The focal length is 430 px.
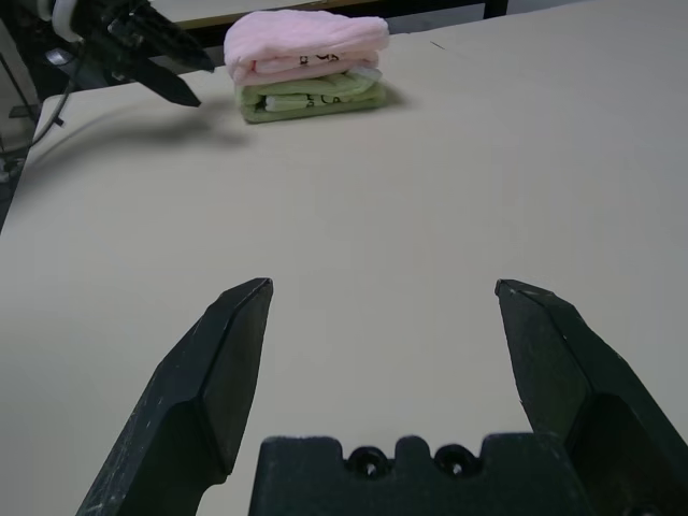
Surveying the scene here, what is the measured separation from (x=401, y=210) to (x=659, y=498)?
28.9cm

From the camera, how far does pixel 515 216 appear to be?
0.335 metres

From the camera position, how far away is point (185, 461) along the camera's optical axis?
0.080m

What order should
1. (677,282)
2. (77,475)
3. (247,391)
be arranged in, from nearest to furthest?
(247,391) → (77,475) → (677,282)

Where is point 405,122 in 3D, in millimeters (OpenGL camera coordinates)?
(79, 158, -487)

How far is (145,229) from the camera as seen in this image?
1.121 feet

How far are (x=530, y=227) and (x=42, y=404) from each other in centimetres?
33.6

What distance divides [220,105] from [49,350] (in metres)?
0.397

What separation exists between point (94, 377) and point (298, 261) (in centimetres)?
14.1

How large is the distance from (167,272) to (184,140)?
0.232 meters

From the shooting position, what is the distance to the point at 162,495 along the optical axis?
72 mm

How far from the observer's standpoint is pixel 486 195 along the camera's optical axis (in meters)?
0.361

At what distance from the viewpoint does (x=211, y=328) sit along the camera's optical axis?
9.6cm

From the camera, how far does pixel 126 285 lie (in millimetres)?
290

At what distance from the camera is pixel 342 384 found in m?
0.223

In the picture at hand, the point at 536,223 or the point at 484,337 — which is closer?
the point at 484,337

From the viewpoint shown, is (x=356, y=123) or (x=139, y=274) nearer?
(x=139, y=274)

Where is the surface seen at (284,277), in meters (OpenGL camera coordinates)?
(-0.036, -0.013, -0.287)

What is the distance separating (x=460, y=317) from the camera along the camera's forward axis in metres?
0.254

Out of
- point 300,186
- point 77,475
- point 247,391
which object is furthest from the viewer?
point 300,186

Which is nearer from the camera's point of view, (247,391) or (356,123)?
(247,391)

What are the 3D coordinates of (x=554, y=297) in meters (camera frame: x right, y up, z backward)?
(0.053, -0.009, -0.104)

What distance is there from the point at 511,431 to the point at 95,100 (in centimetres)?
65.0
